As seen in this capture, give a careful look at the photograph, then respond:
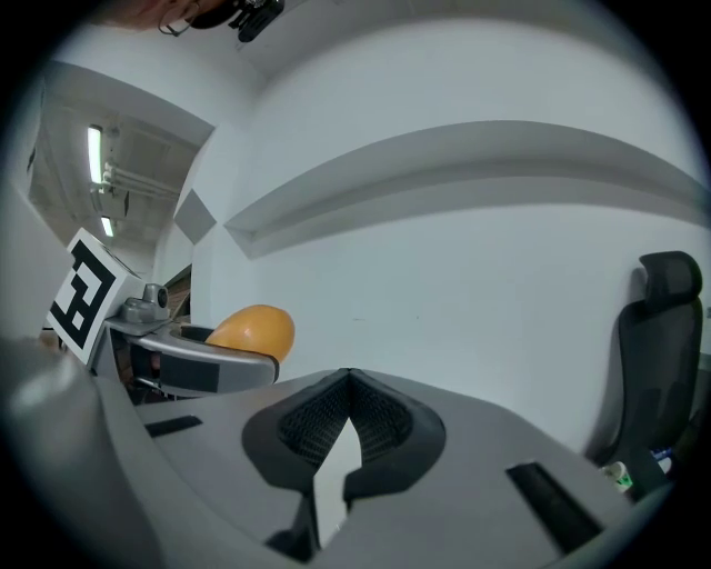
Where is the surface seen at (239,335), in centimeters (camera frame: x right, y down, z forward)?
(-8.6, 3.7, 10.8)

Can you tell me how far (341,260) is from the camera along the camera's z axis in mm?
536

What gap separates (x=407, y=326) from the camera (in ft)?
1.44

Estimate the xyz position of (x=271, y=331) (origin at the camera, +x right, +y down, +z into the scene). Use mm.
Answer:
(-65, 37, 121)

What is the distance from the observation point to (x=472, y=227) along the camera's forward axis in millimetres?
382

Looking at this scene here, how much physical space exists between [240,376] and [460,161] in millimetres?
643

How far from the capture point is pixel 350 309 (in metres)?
0.51

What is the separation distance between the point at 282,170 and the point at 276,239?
297mm

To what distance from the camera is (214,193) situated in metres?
0.59

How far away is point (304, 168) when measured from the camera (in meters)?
0.43

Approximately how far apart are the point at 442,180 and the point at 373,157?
0.21 m

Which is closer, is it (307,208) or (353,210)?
(353,210)

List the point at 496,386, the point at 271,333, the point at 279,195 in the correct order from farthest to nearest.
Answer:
the point at 279,195
the point at 496,386
the point at 271,333

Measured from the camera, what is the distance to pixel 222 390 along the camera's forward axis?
83 mm

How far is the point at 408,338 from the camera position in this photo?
0.44 metres

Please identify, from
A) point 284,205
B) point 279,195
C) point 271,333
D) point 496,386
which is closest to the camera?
point 271,333

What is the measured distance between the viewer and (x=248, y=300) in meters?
0.73

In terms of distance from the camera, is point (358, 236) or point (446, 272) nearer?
point (446, 272)

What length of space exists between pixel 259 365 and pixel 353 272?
431mm

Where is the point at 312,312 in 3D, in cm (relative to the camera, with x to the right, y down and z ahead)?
(-14.9, 9.8, 57.1)

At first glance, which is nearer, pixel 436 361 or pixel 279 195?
pixel 436 361

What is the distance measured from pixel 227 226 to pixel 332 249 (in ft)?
1.82

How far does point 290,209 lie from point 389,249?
0.43m
